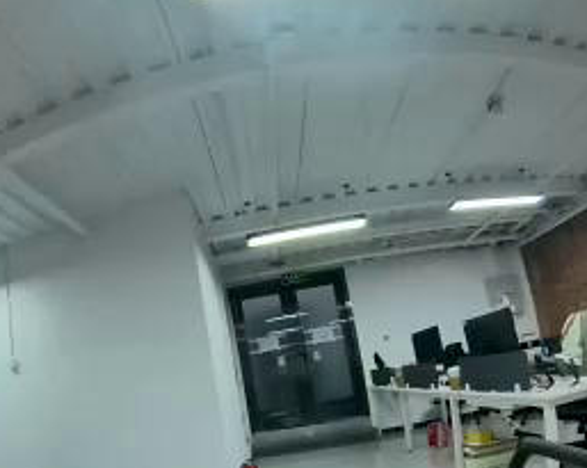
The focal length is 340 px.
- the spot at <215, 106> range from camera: 2.28m
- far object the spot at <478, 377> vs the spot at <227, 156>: the spot at <227, 156>
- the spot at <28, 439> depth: 2.01m
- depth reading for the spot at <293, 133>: 2.76m
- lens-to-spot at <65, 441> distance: 2.04m
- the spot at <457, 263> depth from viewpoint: 5.34m
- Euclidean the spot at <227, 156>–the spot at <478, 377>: 2.42m
